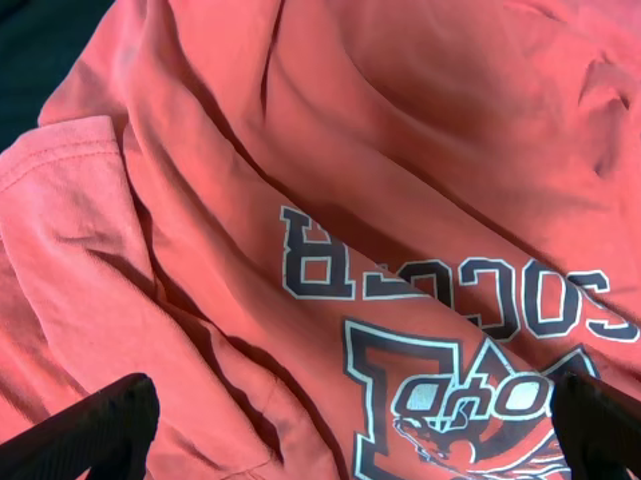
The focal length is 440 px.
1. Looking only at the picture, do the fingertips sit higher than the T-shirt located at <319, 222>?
nope
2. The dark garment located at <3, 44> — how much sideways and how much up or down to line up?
0.194 m to the left / 0.065 m up
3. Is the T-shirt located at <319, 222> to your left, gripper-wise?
yep
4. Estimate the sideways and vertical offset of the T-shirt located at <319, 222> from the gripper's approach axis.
0.019 m to the left / 0.021 m down
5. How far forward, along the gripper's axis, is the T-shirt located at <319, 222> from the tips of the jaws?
roughly 0.142 m
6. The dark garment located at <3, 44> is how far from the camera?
roughly 0.237 m
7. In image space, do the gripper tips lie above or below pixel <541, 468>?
above
